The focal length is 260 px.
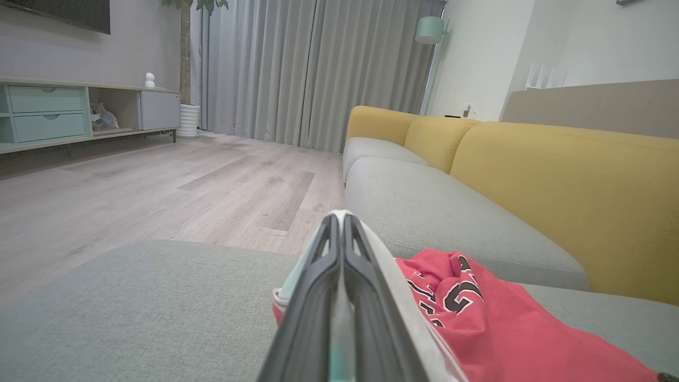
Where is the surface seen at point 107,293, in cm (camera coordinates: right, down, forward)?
(-24.7, 9.8, 26.6)

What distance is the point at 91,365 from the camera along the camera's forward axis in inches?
7.49

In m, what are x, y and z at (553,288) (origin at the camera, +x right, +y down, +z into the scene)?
(0.369, 0.150, 0.433)

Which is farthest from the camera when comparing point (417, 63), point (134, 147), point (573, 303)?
point (417, 63)

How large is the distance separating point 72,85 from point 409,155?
218.3cm

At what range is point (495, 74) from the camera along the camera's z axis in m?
1.80

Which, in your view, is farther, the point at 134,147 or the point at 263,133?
the point at 263,133

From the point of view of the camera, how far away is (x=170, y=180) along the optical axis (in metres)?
1.60

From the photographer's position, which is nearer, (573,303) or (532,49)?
(573,303)

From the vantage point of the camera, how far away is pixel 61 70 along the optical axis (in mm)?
1684

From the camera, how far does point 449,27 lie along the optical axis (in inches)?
111.69

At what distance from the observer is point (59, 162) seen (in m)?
1.57

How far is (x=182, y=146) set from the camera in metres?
2.48

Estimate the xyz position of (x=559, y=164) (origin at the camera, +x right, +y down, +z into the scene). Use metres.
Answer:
(0.705, -0.120, 0.805)

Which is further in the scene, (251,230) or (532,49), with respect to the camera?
(532,49)

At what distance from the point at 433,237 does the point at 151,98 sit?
2.53 metres

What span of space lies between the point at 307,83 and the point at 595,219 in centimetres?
333.9

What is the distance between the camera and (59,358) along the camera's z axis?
191mm

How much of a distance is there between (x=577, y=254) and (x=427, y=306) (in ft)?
2.23

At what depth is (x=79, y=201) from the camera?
116.0 cm

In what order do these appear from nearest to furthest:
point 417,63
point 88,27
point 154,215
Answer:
point 154,215 < point 88,27 < point 417,63

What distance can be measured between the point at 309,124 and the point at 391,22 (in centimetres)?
161.0

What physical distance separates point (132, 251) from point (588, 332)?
1.929 ft
